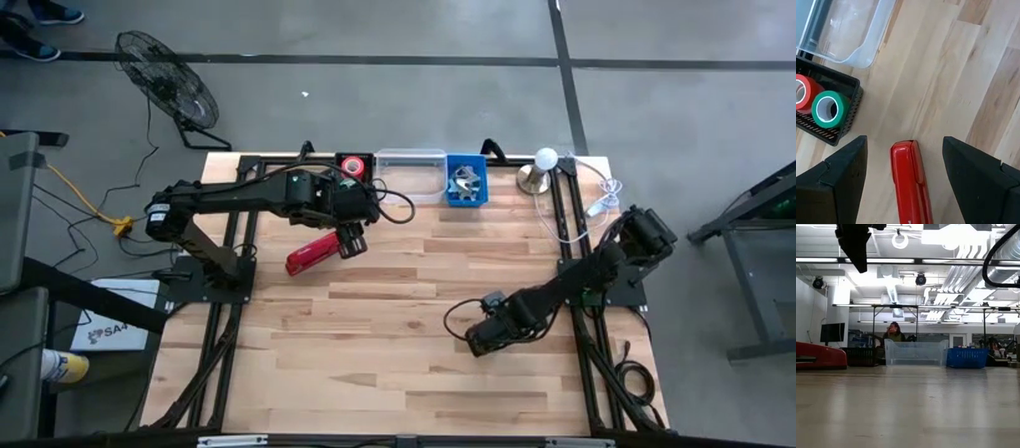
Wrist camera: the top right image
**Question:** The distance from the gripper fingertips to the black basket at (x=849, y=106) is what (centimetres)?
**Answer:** 22.5

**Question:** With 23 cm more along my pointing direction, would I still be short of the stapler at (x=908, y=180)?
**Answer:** no

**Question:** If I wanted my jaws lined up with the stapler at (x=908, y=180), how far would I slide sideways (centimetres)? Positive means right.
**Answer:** 2.0

